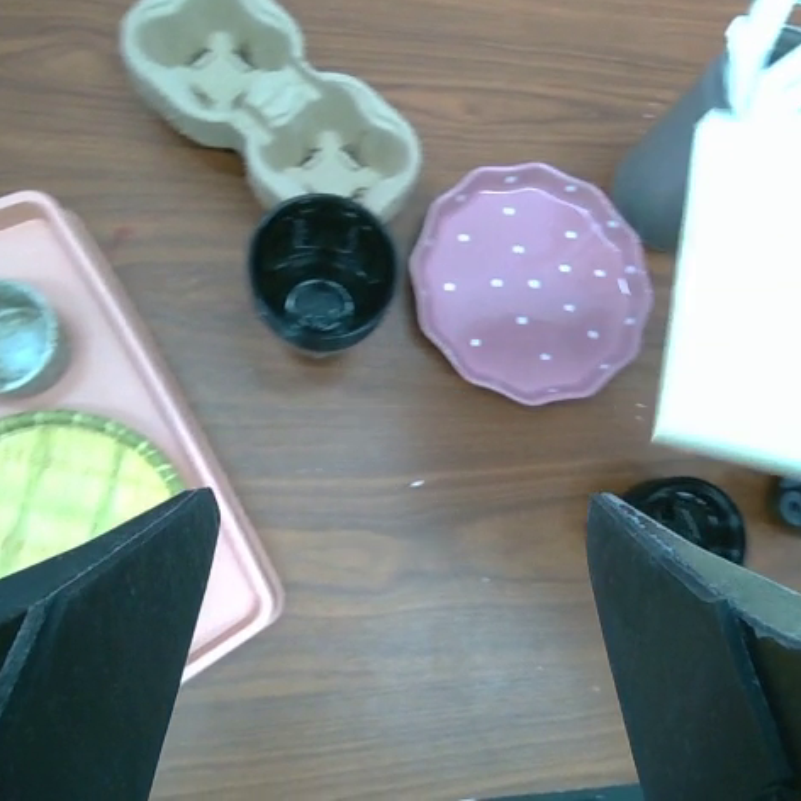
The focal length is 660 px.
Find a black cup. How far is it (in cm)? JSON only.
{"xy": [324, 257], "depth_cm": 44.4}
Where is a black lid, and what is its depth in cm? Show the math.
Position in the image: (686, 504)
Edges: (643, 484), (744, 534)
Span in the image = √((744 − 643)² + (534 − 484)²) = 113 px
Real span ≈ 8.0 cm
Depth = focal length × real span ÷ span in the image = 660 × 8.0 ÷ 113 = 46.7 cm
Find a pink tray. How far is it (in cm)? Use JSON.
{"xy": [19, 236], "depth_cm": 45.0}
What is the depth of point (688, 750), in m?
0.092
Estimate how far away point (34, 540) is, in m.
0.413
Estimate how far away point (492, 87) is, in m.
0.568
